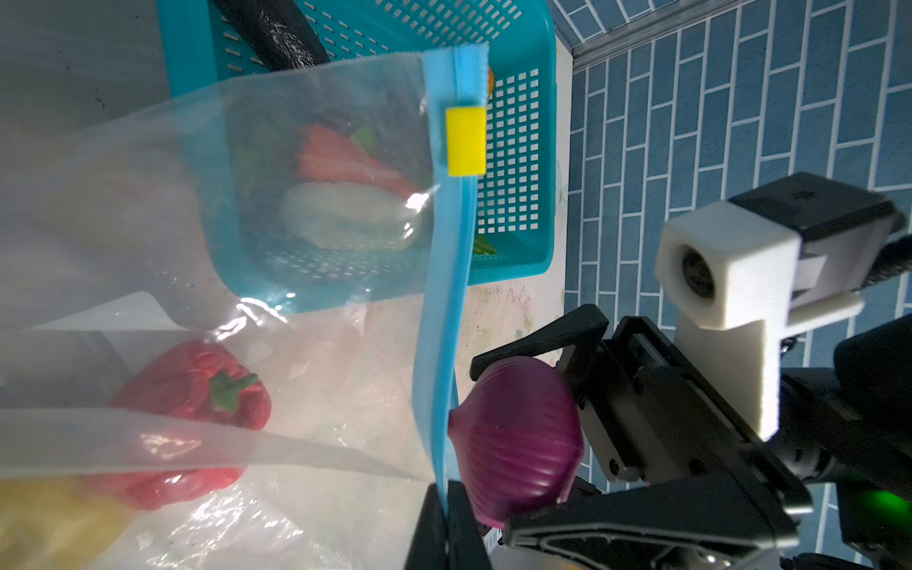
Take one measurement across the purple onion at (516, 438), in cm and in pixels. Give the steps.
Physical span ≈ 5.3 cm
Edges: (457, 460), (578, 416)
Apparent span = √((578 - 457)² + (460 - 416)²) = 129 px
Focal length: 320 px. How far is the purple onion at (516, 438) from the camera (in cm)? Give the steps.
Distance = focal length × physical span / apparent span = 320 × 5.3 / 129 = 13.1 cm
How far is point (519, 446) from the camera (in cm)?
12.0
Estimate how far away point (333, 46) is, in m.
0.275
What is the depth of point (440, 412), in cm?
6.9
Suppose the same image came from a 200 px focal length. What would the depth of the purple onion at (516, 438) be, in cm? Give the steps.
Distance = focal length × physical span / apparent span = 200 × 5.3 / 129 = 8.2 cm
